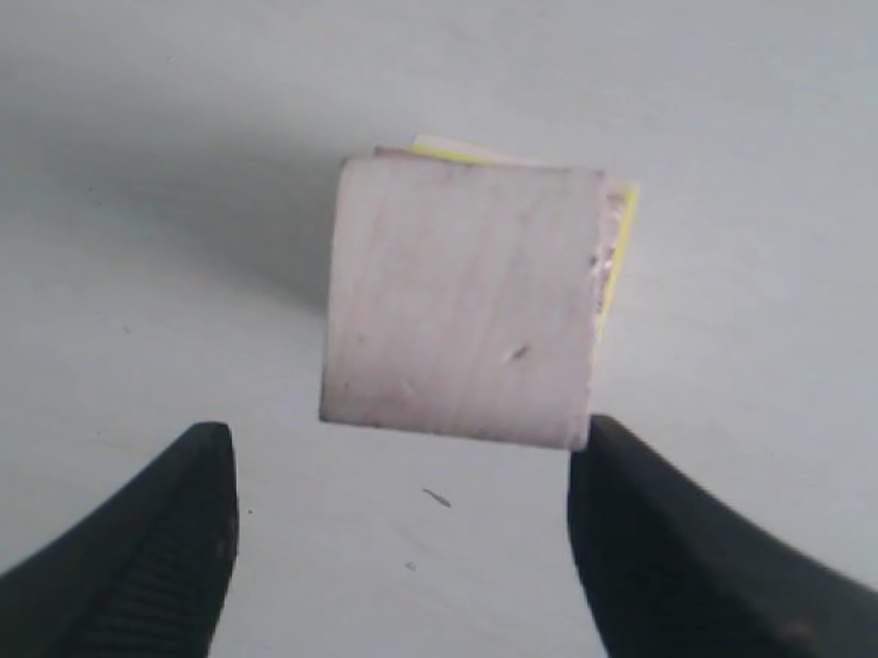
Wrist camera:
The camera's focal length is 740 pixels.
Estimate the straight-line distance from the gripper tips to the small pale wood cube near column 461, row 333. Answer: I estimate 3.1 centimetres.
